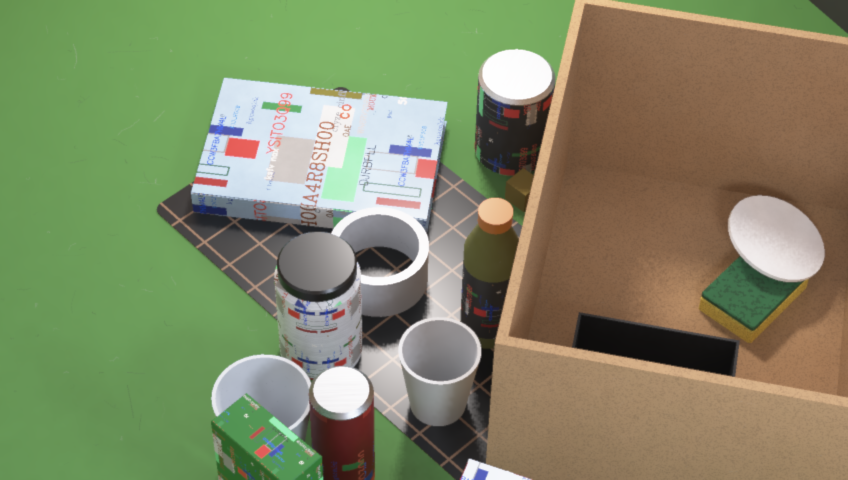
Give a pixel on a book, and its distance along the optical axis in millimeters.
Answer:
(317, 154), 1784 millimeters

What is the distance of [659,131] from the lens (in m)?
1.753

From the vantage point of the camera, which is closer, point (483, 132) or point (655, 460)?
point (655, 460)

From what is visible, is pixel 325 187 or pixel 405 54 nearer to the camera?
pixel 325 187

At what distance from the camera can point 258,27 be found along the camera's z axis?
193.8 centimetres

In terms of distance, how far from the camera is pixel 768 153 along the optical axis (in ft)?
5.723

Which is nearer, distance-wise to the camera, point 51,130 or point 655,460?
point 655,460

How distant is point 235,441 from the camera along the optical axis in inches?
55.33

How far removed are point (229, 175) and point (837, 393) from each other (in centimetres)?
60.7

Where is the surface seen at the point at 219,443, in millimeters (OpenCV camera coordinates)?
(-160, 160, 1432)

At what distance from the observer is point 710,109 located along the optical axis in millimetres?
1716

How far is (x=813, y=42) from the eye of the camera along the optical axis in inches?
64.00

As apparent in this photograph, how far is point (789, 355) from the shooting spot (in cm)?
167.0

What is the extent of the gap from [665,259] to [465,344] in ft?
0.821

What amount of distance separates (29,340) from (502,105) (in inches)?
19.36

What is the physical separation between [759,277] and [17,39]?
31.96 inches

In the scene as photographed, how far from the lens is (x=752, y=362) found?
1664 mm

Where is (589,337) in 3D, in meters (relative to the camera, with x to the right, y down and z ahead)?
(0.150, 0.088, 1.650)
